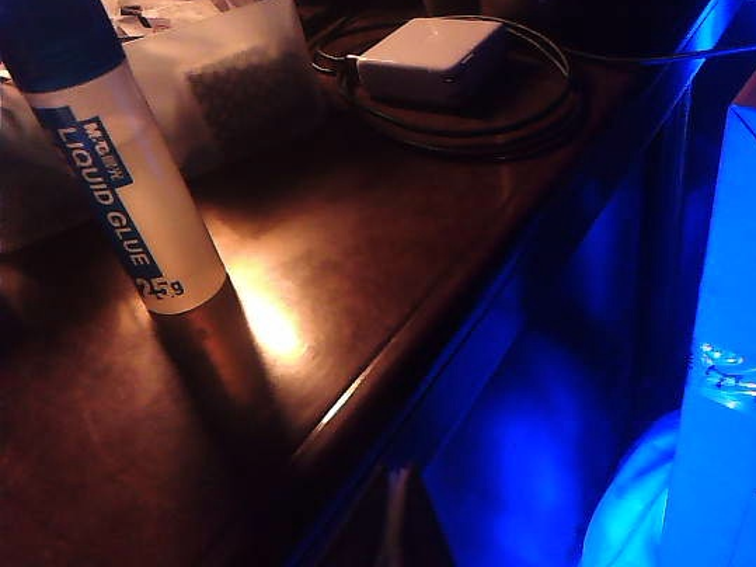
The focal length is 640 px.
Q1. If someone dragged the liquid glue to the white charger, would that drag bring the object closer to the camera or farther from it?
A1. farther

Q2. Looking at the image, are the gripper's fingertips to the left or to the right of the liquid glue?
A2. right

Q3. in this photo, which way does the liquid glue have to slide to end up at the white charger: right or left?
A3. right

